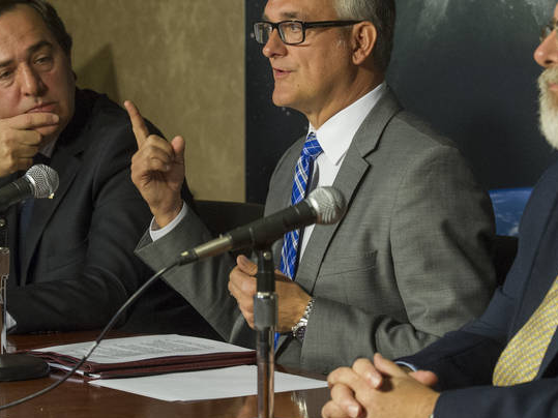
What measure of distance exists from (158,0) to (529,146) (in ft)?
6.61

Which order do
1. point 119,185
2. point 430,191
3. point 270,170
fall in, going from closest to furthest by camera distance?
point 430,191
point 119,185
point 270,170

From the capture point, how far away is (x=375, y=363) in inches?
74.6

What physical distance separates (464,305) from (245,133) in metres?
1.98

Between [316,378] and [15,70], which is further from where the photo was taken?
[15,70]

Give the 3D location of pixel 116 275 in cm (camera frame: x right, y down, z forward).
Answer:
(-39, 16, 305)

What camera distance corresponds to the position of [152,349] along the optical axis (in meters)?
2.45

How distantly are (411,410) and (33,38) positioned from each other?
6.48ft

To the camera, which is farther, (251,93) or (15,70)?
(251,93)

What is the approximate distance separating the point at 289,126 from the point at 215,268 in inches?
53.5

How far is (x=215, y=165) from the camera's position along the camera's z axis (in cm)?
465

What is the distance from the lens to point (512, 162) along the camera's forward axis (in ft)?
11.0

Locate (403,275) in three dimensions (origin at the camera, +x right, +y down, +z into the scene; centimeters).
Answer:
(26, 14, 266)

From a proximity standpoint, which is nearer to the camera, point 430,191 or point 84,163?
point 430,191

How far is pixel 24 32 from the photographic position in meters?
3.39

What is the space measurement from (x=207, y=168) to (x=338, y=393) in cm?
293

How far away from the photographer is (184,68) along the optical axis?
15.6 ft

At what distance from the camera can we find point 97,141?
10.8ft

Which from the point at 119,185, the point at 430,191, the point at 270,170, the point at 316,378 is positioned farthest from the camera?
the point at 270,170

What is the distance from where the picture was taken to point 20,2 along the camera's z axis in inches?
136

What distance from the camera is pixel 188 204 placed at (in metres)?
3.05

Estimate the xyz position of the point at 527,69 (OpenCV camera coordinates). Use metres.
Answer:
(0.64, -0.36, 3.30)

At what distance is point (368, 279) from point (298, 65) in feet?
1.79
